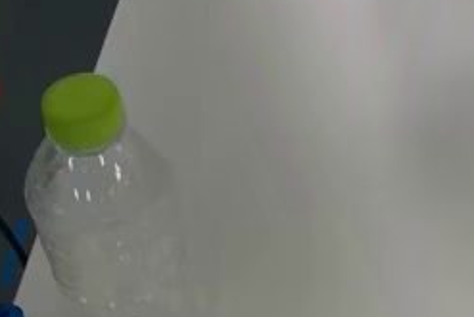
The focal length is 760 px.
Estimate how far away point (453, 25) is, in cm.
66.3
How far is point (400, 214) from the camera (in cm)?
51.5
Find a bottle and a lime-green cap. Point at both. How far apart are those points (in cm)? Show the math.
Bottle: pixel (106, 218), depth ~ 31.3 cm
Lime-green cap: pixel (75, 110), depth ~ 29.4 cm
Gap across the image ~ 4.5 cm
Depth gap = 31.3 - 29.4 = 1.9 cm
Straight-line distance = sqrt(gap across the image**2 + depth gap**2) = sqrt(4.5**2 + 1.9**2) = 4.9 cm
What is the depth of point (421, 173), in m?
0.541
